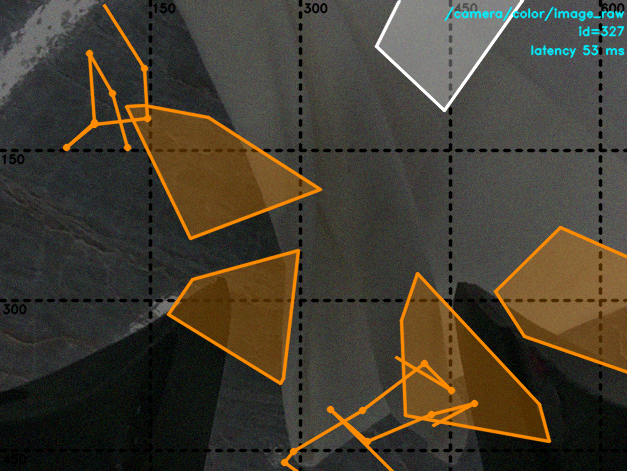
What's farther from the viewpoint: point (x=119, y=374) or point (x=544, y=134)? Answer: Point (x=544, y=134).
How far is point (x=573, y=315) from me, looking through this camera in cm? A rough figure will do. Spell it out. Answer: Twenty-two centimetres.
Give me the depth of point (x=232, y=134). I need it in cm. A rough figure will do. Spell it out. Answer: Eighteen centimetres.
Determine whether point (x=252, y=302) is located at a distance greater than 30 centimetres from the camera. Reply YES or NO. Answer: NO.
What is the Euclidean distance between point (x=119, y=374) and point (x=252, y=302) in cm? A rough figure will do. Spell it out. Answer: Eleven centimetres.
